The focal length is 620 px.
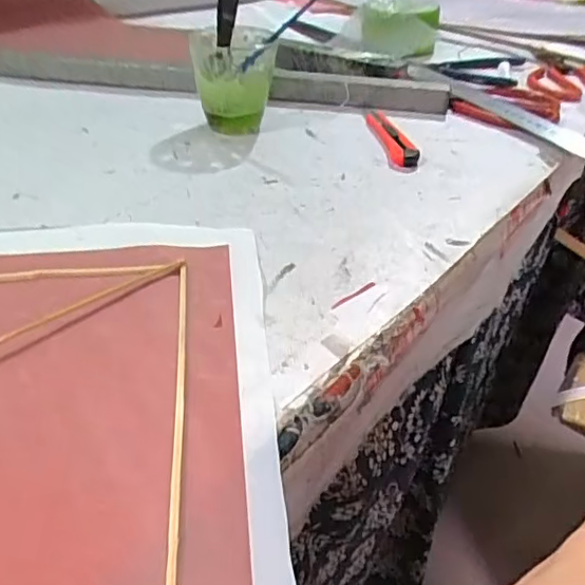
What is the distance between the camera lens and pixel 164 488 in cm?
27.2

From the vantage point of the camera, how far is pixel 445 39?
83.3 cm

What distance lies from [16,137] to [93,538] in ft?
1.535

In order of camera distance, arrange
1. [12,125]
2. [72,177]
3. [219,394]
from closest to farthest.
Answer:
1. [219,394]
2. [72,177]
3. [12,125]

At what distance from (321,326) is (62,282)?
0.170m

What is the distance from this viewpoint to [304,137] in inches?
23.45

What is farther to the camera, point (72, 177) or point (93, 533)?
point (72, 177)

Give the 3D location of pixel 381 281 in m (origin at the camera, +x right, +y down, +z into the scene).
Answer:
(0.059, -0.007, 0.408)

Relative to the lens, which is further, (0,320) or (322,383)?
(0,320)

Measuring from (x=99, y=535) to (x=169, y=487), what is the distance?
3.4 cm

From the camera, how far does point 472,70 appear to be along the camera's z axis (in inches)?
29.74

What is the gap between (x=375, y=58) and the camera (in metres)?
0.717

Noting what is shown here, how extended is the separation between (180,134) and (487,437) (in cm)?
92.5

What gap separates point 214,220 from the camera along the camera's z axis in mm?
462

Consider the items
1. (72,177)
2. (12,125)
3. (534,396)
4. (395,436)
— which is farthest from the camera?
(534,396)

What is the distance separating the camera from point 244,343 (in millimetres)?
354

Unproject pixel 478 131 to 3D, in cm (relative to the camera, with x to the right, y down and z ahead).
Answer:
(18.7, -16.2, 62.1)

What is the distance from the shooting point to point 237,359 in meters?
0.344

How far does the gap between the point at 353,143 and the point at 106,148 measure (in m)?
0.229

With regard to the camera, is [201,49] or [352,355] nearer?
[352,355]

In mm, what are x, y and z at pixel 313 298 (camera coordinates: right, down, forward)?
(13, 4, 390)

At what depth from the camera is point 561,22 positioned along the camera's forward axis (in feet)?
3.552

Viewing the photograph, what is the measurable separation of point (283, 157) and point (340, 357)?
0.844ft
